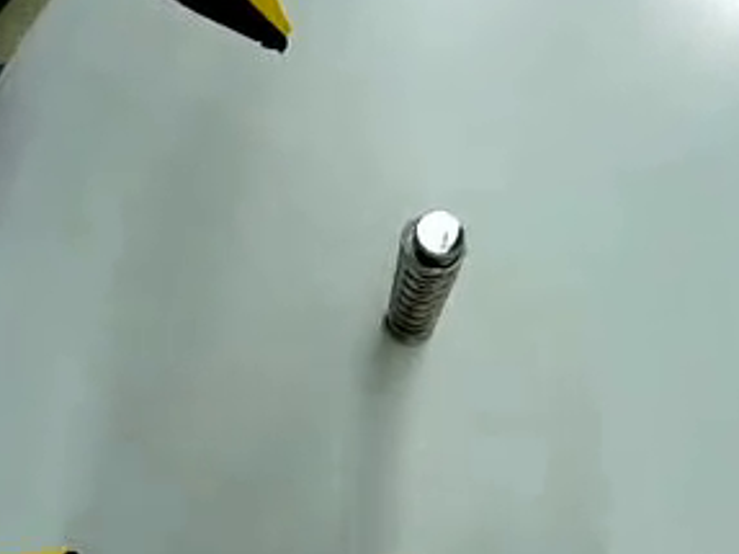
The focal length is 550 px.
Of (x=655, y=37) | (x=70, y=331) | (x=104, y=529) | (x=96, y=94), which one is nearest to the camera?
(x=104, y=529)

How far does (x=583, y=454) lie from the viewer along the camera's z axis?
6.37 inches

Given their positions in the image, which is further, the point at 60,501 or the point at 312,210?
the point at 312,210

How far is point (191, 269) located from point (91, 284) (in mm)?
38

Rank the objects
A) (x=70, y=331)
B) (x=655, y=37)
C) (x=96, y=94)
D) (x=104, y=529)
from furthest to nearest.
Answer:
(x=655, y=37) > (x=96, y=94) > (x=70, y=331) > (x=104, y=529)

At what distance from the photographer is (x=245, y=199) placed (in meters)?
0.19

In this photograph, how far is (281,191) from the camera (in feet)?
0.64

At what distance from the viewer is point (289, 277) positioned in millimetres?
181

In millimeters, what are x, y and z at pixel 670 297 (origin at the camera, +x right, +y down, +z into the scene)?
(116, 7, 188)

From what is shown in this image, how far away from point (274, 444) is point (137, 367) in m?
0.05

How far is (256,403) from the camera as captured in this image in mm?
163

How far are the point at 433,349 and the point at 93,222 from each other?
132mm

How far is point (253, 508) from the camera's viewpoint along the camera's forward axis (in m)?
0.15

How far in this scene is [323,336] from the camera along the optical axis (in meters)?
0.17

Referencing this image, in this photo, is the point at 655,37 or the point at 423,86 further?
the point at 655,37

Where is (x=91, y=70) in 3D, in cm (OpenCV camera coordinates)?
(-12.9, -9.8, 21.9)

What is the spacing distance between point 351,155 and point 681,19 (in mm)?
234

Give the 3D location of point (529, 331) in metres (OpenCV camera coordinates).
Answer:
(0.054, 0.018, 0.179)

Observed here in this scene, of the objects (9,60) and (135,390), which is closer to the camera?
(135,390)

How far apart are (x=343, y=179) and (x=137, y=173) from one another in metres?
0.08

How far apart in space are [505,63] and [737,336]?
0.16m

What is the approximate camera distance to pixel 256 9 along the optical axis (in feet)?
0.43

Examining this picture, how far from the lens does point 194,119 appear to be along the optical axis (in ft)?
0.68
